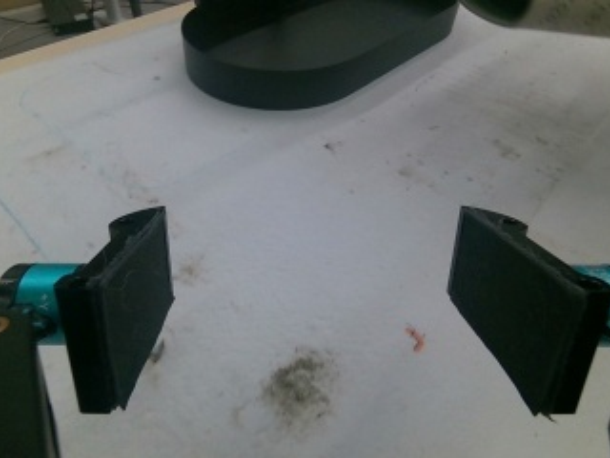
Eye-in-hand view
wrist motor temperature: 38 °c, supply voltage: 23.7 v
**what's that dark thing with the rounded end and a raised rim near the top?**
it looks like a shallow dark tray with a rounded end.

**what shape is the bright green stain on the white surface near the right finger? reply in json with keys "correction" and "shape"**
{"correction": "the stain near the right finger is red, not green", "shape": "small and irregular"}

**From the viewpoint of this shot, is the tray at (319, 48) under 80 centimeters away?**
yes

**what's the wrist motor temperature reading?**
the wrist motor is at 38 °c.

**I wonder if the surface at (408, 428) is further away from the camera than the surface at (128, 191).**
no

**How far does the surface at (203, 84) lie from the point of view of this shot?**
30.2 centimeters

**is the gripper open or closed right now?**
it's open

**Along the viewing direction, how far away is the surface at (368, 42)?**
38.4 centimeters

